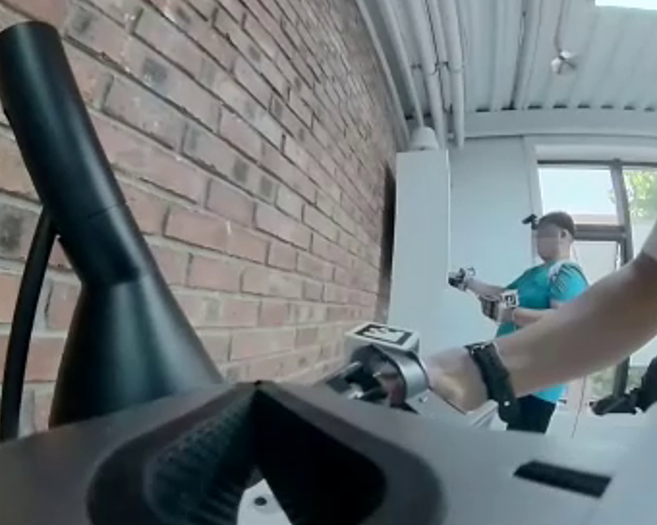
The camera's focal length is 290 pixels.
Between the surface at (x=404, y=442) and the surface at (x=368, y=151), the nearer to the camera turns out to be the surface at (x=404, y=442).
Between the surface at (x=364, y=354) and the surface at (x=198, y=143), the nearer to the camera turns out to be the surface at (x=364, y=354).
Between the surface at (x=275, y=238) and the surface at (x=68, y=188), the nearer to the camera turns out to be the surface at (x=68, y=188).
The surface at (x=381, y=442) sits 7.2 centimetres from the camera.
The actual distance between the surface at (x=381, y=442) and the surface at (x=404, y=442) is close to 0.6 centimetres.
